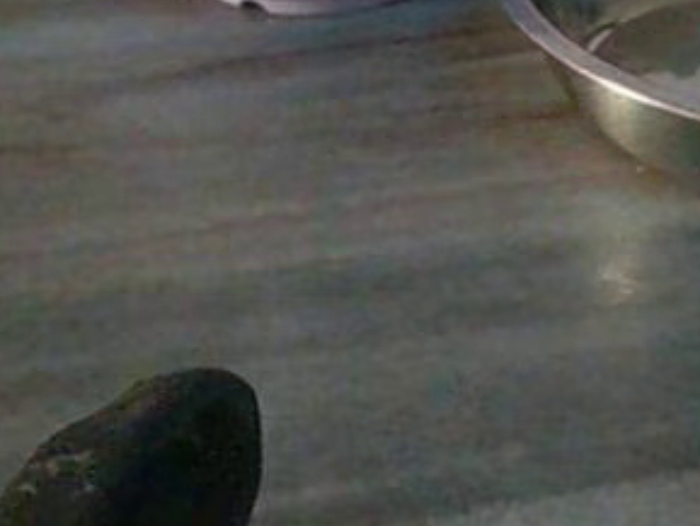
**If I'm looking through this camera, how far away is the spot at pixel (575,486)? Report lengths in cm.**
That's 13.5 cm.

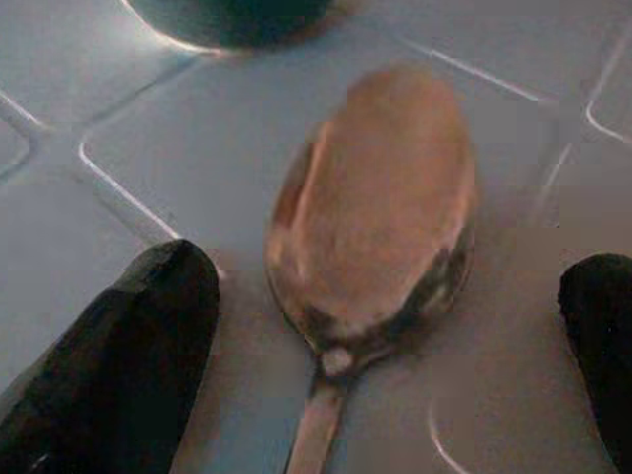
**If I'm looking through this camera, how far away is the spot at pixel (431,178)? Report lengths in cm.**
That's 10.4 cm.

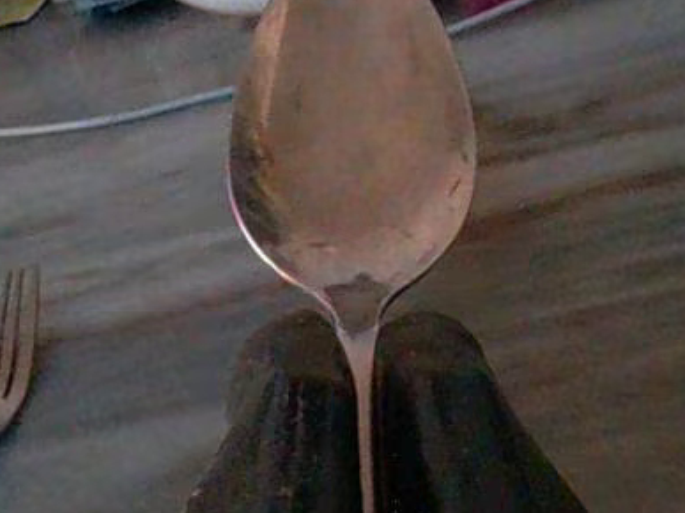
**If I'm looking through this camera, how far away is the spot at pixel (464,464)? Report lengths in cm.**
That's 6.5 cm.

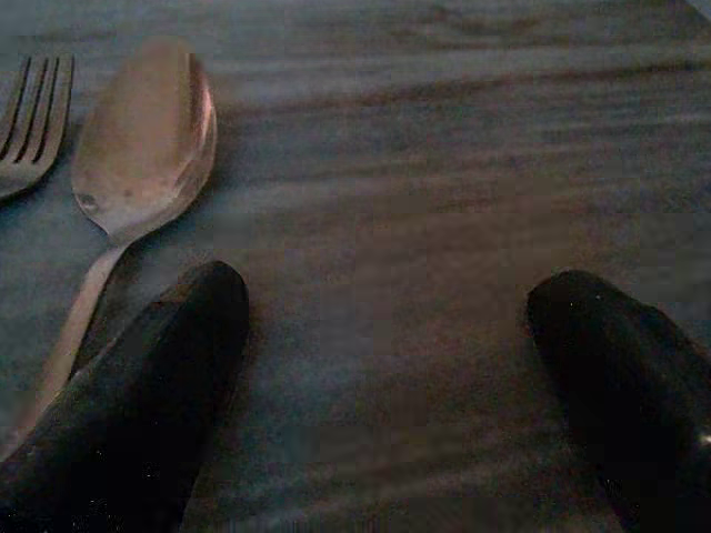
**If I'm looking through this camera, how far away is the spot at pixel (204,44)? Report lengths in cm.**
That's 16.5 cm.

